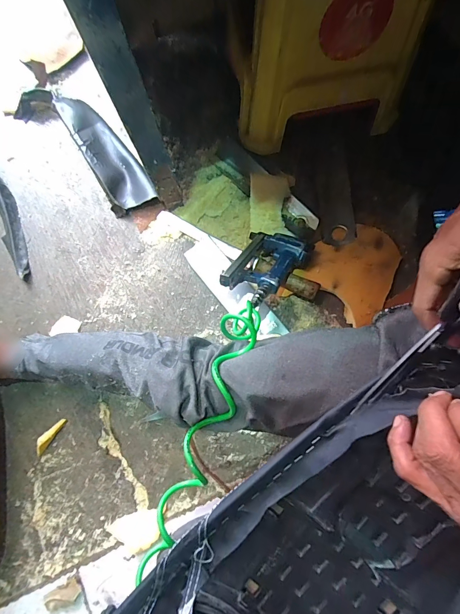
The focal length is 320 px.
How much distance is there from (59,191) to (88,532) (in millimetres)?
743

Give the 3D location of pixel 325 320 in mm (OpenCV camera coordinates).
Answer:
(207, 29, 701)

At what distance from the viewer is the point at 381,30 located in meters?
0.558

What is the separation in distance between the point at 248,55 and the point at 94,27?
35.2cm

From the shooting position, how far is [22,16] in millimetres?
769

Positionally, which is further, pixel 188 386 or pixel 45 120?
pixel 45 120

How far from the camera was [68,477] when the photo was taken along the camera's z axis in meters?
0.641

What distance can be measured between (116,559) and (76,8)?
836 mm

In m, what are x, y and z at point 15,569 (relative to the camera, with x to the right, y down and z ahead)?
(-0.404, 0.493, 0.605)

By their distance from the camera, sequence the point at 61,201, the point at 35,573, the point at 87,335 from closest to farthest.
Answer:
the point at 87,335, the point at 35,573, the point at 61,201

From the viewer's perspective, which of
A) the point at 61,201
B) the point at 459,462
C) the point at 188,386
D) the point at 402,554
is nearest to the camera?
the point at 459,462

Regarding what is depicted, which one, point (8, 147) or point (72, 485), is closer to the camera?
point (72, 485)

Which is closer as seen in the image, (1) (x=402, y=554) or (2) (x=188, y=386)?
(1) (x=402, y=554)

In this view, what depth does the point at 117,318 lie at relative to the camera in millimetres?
707

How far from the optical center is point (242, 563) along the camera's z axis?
1.098 ft

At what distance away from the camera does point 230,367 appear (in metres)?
0.429

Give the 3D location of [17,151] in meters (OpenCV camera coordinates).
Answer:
(-0.527, -0.384, 0.797)

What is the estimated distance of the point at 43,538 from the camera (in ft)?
2.029

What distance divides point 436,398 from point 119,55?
20.15 inches

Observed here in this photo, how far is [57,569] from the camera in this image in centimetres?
60.3

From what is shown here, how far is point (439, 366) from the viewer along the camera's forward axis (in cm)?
30.6

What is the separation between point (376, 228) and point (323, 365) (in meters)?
0.444

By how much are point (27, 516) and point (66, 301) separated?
0.429m
